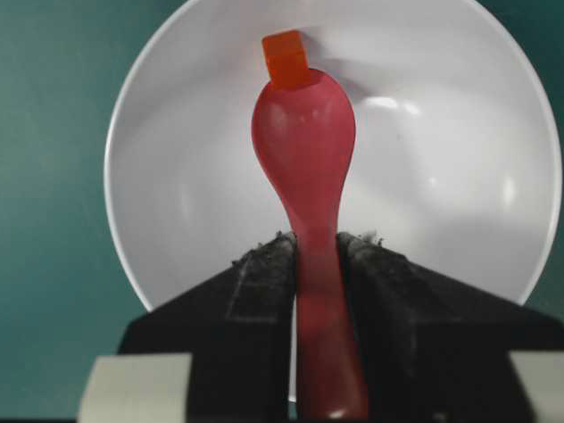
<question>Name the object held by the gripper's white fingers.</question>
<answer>The fingers are black; they hold a red spoon.</answer>
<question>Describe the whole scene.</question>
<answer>A gripper with black fingers holds a red spoon over a round white dish. A small orange block is at the tip of the spoon, near the far side of the dish. The surface around the dish is dark green.</answer>
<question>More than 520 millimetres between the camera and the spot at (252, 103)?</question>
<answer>nope</answer>
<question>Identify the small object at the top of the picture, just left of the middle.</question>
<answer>It is a small orange block.</answer>
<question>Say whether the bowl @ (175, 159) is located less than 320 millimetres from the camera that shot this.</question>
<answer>yep</answer>
